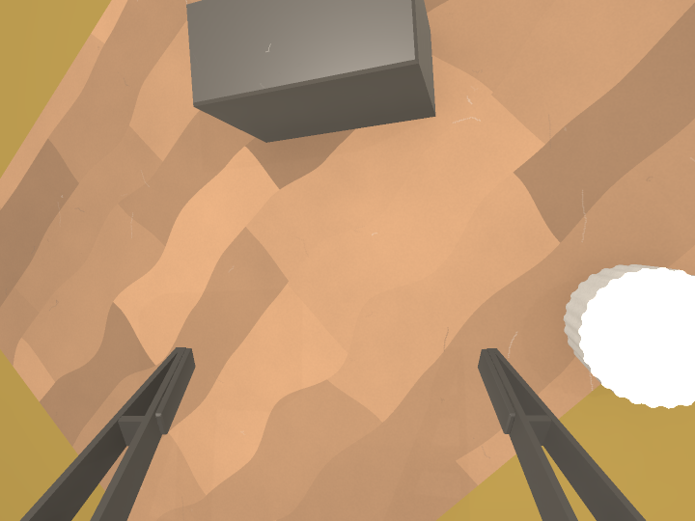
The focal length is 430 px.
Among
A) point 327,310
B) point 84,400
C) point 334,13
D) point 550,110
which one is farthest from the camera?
point 84,400

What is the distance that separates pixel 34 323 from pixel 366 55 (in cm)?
20.4

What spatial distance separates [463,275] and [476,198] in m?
0.027

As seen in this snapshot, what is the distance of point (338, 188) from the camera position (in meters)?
0.160

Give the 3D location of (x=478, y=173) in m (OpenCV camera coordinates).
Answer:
(0.045, -0.030, 0.146)

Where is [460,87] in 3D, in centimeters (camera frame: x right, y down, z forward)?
(3.9, -6.0, 14.6)

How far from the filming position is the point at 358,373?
0.160m

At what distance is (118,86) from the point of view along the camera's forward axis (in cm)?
18.9

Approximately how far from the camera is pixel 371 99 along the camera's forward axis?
0.421 ft

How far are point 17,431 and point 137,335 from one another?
0.092m

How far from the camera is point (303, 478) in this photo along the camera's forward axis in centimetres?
16.8

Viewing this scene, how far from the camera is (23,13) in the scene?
0.669 ft

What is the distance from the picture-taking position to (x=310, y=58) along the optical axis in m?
0.113

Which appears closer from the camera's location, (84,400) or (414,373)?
(414,373)

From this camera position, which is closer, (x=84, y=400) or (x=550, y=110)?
(x=550, y=110)

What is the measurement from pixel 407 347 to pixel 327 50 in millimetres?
100

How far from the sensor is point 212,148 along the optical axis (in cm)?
17.6
